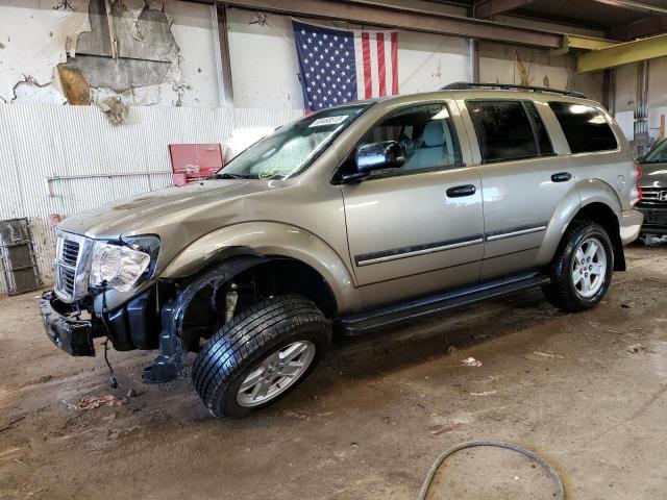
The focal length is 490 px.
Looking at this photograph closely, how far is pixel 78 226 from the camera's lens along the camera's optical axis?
2.46 meters

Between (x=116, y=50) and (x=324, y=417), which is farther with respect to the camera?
(x=116, y=50)

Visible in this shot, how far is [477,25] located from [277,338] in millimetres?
9090

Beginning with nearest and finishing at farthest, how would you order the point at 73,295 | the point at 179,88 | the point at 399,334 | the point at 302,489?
1. the point at 302,489
2. the point at 73,295
3. the point at 399,334
4. the point at 179,88

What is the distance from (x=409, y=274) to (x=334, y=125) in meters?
1.00

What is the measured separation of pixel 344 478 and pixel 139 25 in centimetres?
688

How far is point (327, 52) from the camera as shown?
8320 mm

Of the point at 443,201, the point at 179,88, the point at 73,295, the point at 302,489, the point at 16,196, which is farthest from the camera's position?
the point at 179,88

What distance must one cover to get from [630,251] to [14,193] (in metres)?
7.84

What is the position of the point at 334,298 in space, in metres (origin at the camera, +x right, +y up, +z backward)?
(0.00, -0.27, -2.67)

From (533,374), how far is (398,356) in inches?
32.8

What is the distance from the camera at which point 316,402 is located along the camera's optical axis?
2.68m

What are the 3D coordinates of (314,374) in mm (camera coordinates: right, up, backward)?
(-121, -779, -3037)

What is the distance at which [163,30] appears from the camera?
699 cm

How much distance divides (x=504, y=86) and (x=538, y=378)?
211cm

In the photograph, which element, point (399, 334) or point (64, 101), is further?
point (64, 101)

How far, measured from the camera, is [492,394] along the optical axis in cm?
264

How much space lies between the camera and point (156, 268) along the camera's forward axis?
2193mm

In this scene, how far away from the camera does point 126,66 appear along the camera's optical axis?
6746 mm

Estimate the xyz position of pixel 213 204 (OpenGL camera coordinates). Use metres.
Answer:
(-0.59, 0.22, -2.37)

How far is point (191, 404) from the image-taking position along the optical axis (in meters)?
2.76

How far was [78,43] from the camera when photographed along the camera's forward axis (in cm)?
638

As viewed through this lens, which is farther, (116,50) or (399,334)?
(116,50)
